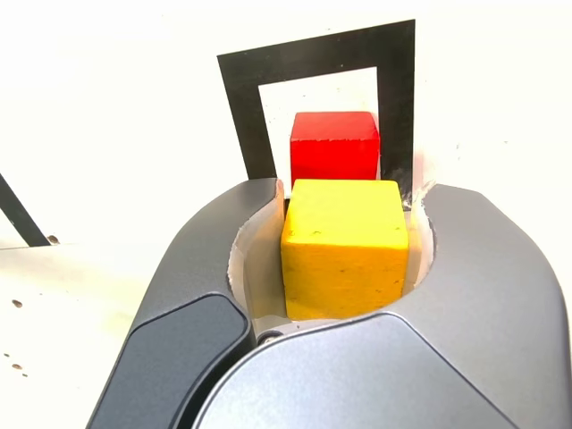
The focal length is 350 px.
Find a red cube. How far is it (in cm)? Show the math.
Position in the image: (332, 147)
Endpoints: (291, 149), (379, 146)
Size in pixels = sqrt((379 - 291)^2 + (149 - 146)^2) = 88 px
Real size ≈ 4.0 cm
Distance from the camera = focal length * real size / size in pixels = 350 * 4.0 / 88 = 15.9 cm
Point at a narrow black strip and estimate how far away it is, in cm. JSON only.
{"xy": [20, 214], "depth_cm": 25.4}
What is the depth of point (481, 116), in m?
0.181
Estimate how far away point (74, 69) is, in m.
0.190
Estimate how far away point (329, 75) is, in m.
0.178
